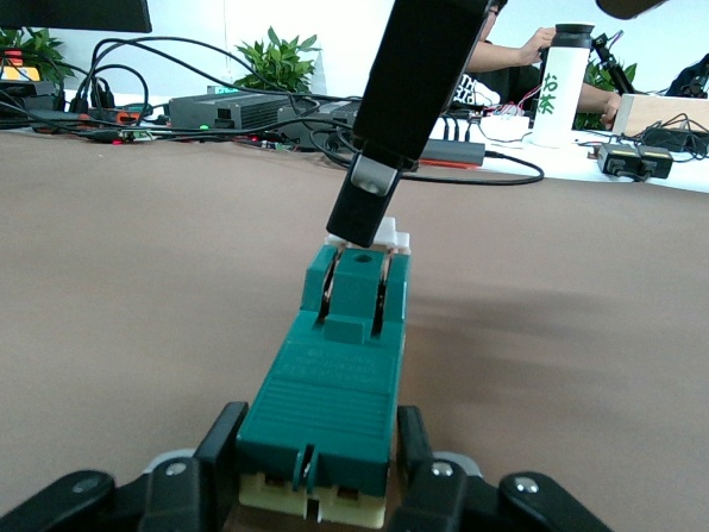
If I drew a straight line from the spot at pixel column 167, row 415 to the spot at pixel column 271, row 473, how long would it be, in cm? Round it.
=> 7 centimeters.
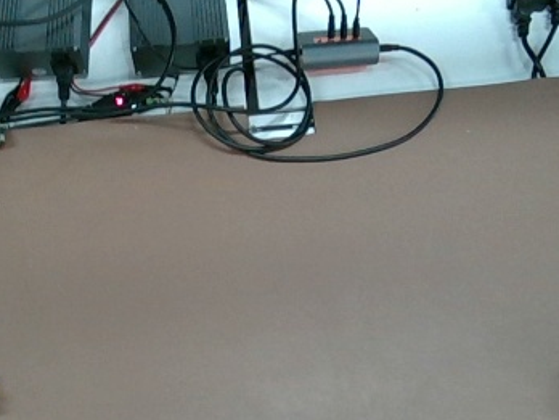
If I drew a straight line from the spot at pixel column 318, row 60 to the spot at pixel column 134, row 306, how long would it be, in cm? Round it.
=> 37 centimeters.
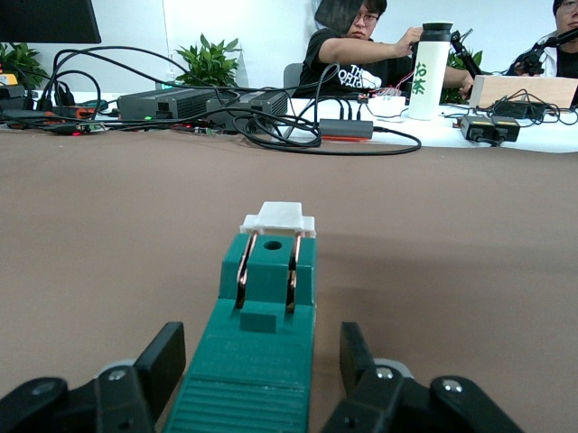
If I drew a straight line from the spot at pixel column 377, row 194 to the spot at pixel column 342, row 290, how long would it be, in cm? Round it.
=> 17 centimeters.
